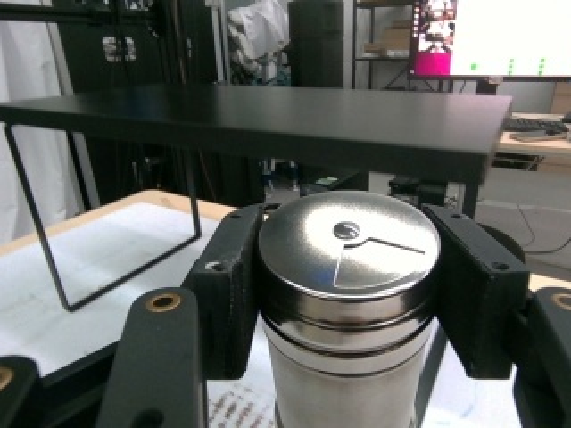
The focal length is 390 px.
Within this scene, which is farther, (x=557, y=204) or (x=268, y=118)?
(x=557, y=204)

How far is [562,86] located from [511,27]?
1002 mm

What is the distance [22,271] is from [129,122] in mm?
368

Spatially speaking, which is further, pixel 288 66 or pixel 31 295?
pixel 288 66

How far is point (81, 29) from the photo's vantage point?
1.829 metres

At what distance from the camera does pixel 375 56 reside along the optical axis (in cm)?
294.7

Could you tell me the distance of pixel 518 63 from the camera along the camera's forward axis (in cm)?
135.7

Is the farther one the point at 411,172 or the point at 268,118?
the point at 268,118

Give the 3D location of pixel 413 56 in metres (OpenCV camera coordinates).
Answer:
(0.522, -0.645, 1.549)

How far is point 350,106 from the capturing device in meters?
0.279

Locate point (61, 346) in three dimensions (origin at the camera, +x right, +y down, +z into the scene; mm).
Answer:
(-212, 127, 379)

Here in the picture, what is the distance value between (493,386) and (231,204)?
6.707 feet

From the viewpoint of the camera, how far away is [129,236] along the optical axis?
23.34 inches

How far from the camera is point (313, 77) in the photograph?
2.442 metres

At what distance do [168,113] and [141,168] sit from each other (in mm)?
2040

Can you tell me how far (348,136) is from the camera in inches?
7.37

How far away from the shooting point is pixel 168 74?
1399 millimetres
